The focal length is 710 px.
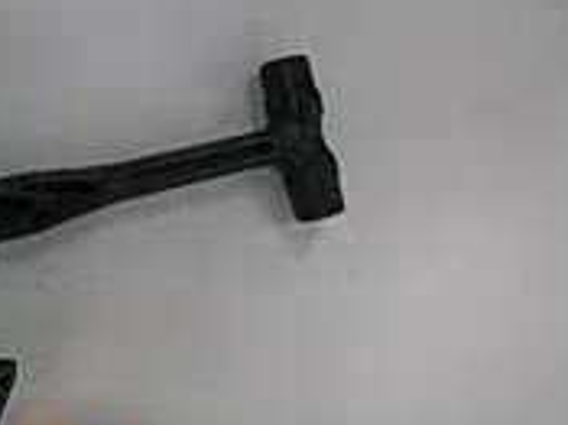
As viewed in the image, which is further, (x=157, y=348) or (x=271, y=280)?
(x=271, y=280)

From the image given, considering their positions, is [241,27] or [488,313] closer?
[241,27]

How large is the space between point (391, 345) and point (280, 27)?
0.520 ft

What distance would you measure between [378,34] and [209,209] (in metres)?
0.14

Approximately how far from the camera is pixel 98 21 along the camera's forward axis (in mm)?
264

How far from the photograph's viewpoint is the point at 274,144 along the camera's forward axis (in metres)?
0.29

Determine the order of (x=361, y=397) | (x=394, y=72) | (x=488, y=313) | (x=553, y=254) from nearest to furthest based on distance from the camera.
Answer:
(x=361, y=397), (x=394, y=72), (x=488, y=313), (x=553, y=254)

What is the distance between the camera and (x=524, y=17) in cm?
42.7

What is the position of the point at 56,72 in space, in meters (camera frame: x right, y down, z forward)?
(-0.083, -0.051, 0.253)

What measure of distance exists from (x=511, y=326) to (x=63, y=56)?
277 mm

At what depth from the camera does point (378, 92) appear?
0.35 m

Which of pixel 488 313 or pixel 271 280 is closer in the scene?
pixel 271 280

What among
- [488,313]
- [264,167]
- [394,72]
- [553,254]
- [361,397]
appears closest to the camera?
[264,167]

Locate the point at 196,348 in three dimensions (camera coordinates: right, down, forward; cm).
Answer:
(-3.5, 5.3, 28.0)

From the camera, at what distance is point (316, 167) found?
0.971ft

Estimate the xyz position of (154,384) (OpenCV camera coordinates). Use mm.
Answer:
(-49, 64, 269)

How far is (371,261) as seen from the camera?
339 mm

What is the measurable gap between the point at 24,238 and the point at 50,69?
0.06 m

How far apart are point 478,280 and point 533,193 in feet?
0.24

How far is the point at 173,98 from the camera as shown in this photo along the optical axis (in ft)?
0.92

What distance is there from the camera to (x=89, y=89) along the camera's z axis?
0.854 feet

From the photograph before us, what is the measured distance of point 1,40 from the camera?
242mm

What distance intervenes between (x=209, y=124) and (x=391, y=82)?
111mm
